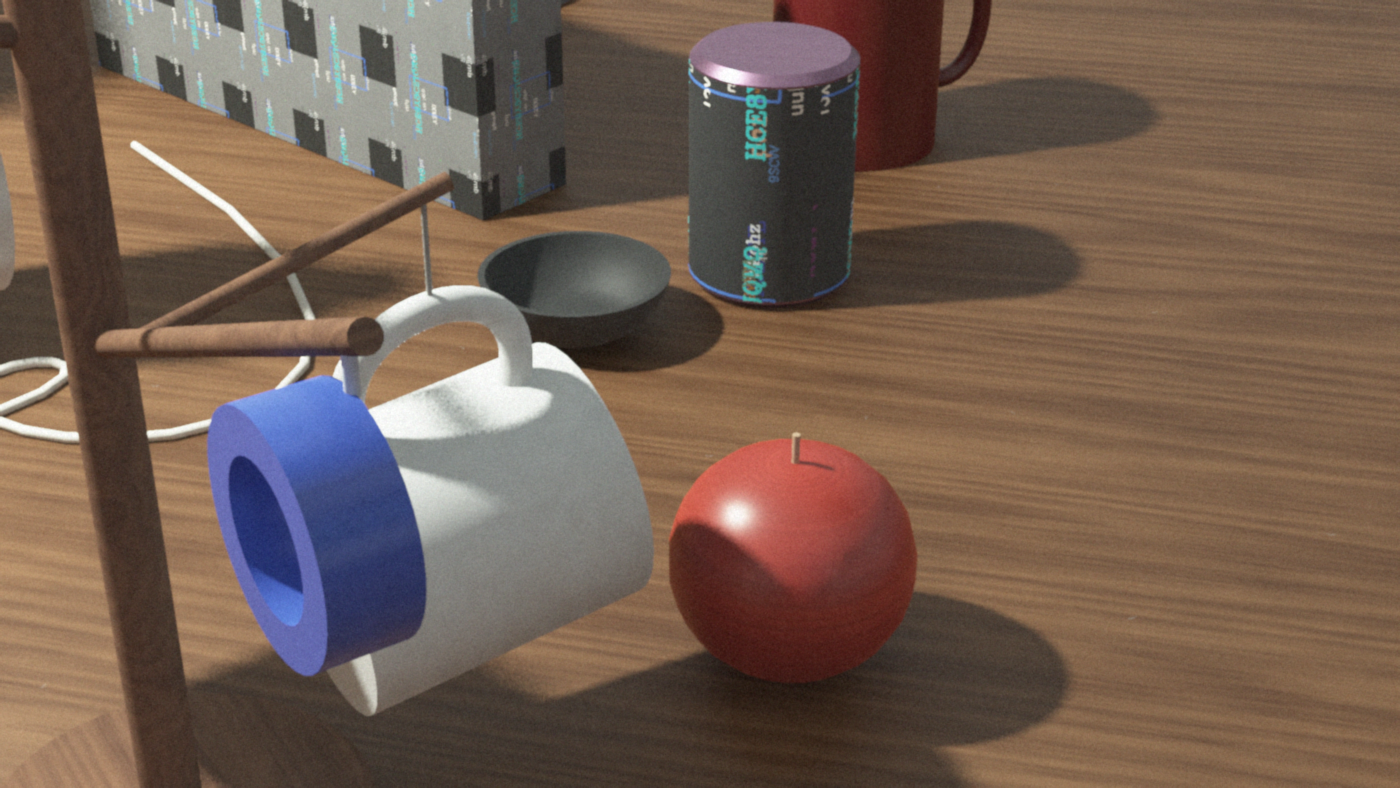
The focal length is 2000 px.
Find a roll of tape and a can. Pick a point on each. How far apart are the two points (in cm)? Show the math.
Roll of tape: pixel (327, 521), depth ≈ 33.7 cm
Can: pixel (772, 163), depth ≈ 85.2 cm
Gap in the image plane ≈ 15.2 cm
Depth gap = 85.2 - 33.7 = 51.5 cm
Distance = sqrt(gap in the image plane^2 + depth gap^2) = sqrt(15.2^2 + 51.5^2) = 53.7 cm
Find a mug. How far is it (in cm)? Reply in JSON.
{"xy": [501, 500], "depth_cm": 55.9}
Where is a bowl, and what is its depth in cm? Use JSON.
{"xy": [578, 285], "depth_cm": 89.4}
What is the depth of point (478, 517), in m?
0.556
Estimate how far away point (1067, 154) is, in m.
1.045
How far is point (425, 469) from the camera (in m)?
0.557
